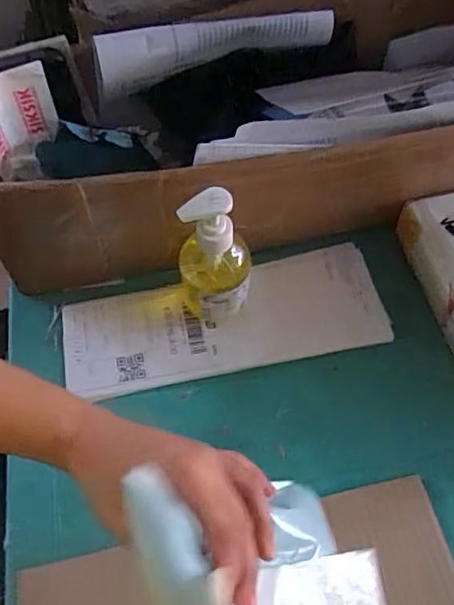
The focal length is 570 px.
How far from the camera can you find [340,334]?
0.543 metres

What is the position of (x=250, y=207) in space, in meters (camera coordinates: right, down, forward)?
(0.021, -0.083, 0.504)

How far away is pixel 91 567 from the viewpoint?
0.443m

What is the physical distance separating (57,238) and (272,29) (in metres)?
0.270

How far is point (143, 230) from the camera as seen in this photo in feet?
1.648

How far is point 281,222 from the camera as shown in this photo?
53.9 centimetres

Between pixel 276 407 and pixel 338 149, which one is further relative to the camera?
pixel 276 407

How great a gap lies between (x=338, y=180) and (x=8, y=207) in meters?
0.276

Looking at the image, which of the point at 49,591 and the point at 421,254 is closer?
the point at 49,591

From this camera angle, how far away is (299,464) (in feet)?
1.604

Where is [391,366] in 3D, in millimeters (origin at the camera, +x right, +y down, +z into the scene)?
(153, 60, 529)

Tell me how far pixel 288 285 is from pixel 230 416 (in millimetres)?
147

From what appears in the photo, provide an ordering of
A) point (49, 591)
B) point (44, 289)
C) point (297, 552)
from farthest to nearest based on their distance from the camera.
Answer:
point (44, 289), point (49, 591), point (297, 552)

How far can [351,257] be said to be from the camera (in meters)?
0.575

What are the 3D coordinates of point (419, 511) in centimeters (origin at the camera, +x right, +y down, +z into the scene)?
(15.6, 17.0, 46.1)

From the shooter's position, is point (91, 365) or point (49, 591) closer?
point (49, 591)

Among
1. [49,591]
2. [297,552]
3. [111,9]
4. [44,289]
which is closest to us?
[297,552]

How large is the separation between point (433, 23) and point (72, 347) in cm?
48.1

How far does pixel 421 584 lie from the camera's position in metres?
0.437

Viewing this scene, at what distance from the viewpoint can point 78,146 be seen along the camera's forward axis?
531 millimetres

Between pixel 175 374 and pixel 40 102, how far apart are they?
26.9cm

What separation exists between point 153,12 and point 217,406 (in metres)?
0.358

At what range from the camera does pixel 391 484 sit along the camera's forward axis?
474 mm
